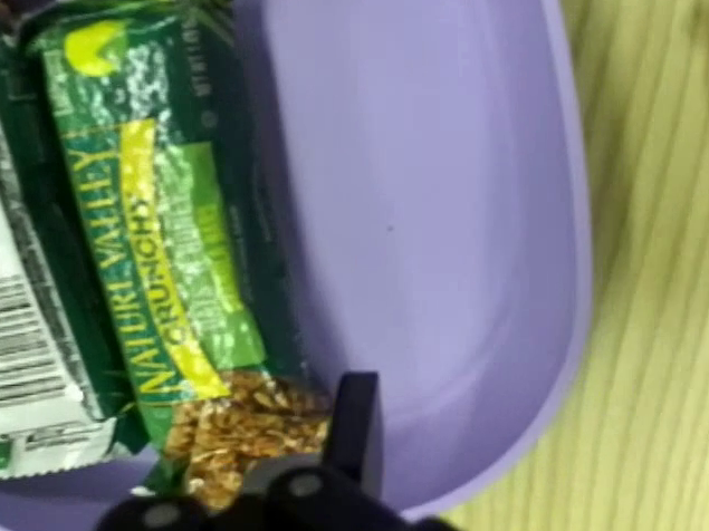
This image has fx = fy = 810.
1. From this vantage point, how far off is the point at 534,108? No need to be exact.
7 inches
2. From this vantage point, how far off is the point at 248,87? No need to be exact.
8 inches
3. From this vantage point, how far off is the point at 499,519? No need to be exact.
9 inches
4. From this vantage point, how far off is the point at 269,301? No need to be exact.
8 inches
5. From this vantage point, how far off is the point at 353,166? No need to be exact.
8 inches
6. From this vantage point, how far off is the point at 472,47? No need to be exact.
8 inches
